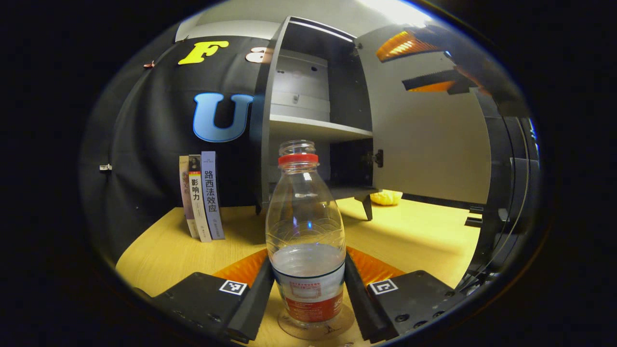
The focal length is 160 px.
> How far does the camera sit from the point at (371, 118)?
Maybe 0.472 meters.
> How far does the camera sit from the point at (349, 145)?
Maybe 0.586 meters.
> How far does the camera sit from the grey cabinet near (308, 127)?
Maybe 0.382 meters.
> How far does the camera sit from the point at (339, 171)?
Maybe 0.656 meters.
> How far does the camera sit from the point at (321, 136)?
Maybe 0.495 meters.
